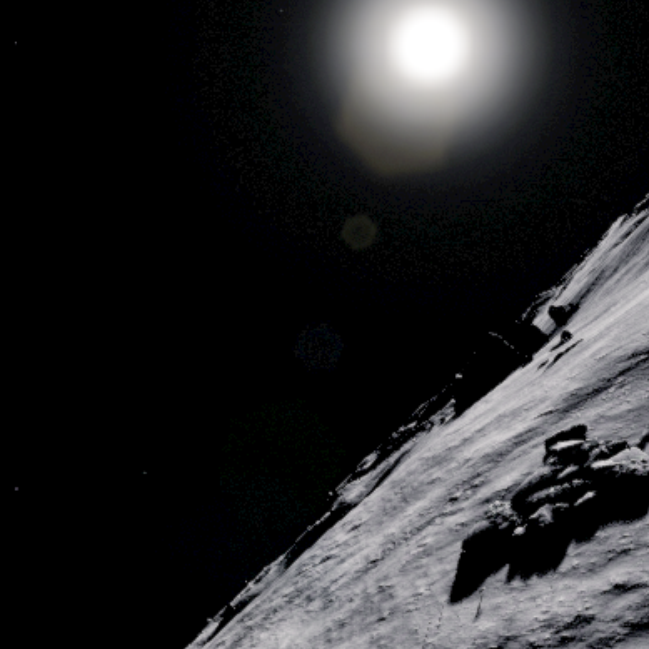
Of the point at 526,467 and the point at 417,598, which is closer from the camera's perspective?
the point at 417,598

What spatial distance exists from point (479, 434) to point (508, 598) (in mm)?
18735

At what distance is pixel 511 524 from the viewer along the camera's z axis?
13.1 m

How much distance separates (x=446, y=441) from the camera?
38423mm

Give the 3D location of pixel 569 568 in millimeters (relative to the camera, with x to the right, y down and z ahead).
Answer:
(4715, 4598, 10434)

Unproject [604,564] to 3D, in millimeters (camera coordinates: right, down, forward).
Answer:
(5101, 4299, 9862)

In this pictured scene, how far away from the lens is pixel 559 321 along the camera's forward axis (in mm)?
48593

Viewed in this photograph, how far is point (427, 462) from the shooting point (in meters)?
32.8

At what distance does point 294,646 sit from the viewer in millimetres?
17734

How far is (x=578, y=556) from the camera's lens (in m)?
10.6

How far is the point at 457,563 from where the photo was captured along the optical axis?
13776 millimetres

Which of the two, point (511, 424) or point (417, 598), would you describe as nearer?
point (417, 598)

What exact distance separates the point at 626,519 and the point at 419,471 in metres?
22.0

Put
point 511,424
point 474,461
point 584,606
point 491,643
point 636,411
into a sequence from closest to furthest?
point 584,606 < point 491,643 < point 636,411 < point 474,461 < point 511,424

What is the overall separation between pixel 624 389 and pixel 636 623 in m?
12.3

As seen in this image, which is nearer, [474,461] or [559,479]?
[559,479]

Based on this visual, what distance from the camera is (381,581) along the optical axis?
54.6ft

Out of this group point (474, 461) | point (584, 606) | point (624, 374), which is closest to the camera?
point (584, 606)

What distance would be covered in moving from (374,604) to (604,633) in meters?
8.06

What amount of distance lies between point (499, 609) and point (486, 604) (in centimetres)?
50

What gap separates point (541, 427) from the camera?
68.9 feet

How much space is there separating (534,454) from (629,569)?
8.62m

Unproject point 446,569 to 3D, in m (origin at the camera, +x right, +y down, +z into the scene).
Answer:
(3.11, 6.09, 13.85)
